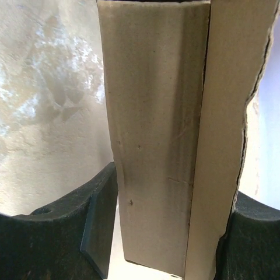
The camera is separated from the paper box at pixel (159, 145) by 10.8 centimeters.
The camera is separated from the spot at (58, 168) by 22.4 centimeters.
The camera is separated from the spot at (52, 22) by 21.9 centimeters.
